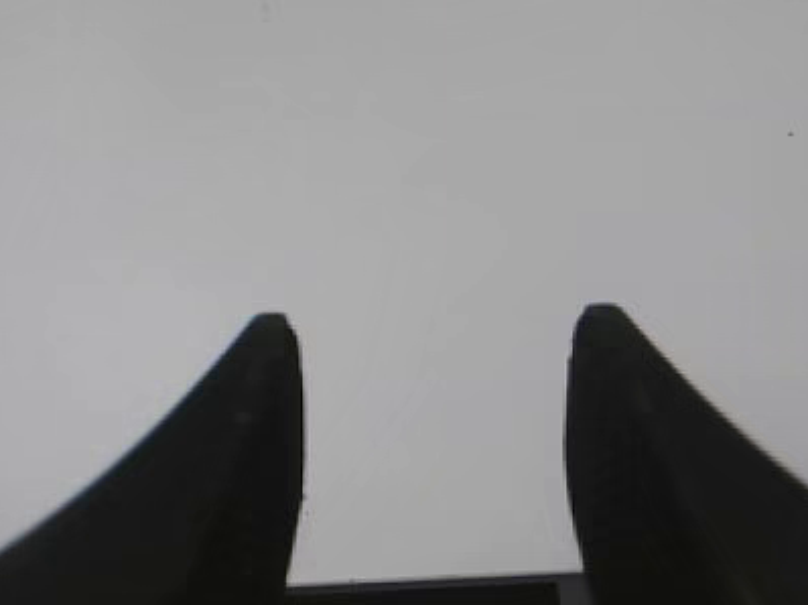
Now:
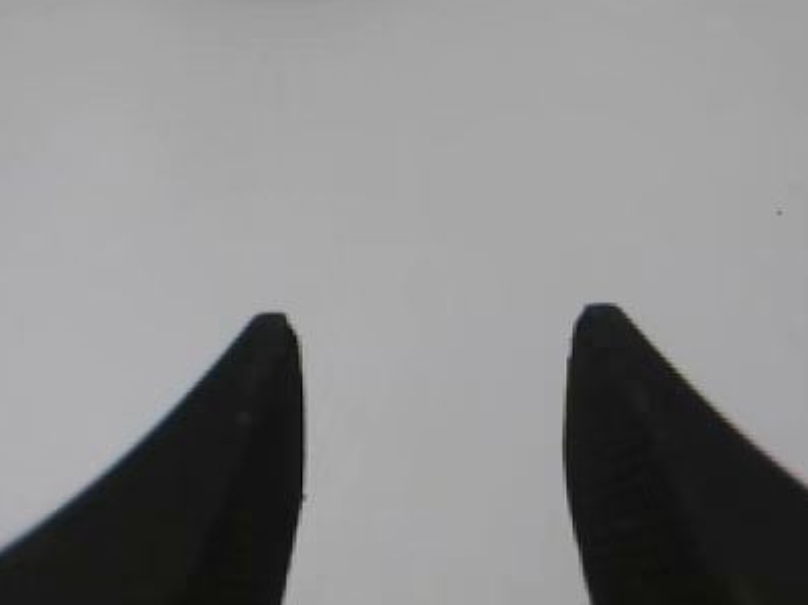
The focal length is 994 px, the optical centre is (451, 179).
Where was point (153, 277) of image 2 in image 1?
[132, 198]
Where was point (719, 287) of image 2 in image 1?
[725, 214]
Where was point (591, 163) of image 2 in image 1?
[594, 80]
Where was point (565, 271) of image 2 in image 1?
[564, 196]
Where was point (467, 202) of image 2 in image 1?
[463, 120]
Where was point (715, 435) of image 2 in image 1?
on the gripper
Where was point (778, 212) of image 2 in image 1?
[789, 134]
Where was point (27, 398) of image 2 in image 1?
[4, 326]
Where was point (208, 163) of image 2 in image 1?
[188, 75]
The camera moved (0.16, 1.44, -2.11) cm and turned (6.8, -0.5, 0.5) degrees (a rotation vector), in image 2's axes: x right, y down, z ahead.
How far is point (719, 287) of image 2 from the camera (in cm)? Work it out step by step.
In image 1: (725, 214)
Lens distortion: small
Without the rotation = (725, 214) rotated by (-6.8, 0.5, -0.5) degrees = (738, 331)
Disparity in y = 331 - 287 = 44 px
Pixels from centre = 331 - 179 = 152 px
Depth = (focal length * move down - pixels from centre * move ahead) / disparity = (994 * 1.44 - 152 * (-2.11)) / 44 = (1431.36 - (-320.72)) / 44 = 1752.08 / 44 = 39.8 cm
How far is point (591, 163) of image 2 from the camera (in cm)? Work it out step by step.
In image 1: (594, 80)
Lens distortion: small
Without the rotation = (594, 80) rotated by (-6.8, 0.5, -0.5) degrees = (602, 197)
Disparity in y = 197 - 163 = 34 px
Pixels from centre = 197 - 179 = 18 px
Depth = (focal length * move down - pixels from centre * move ahead) / disparity = (994 * 1.44 - 18 * (-2.11)) / 34 = (1431.36 - (-37.98)) / 34 = 1469.34 / 34 = 43.2 cm
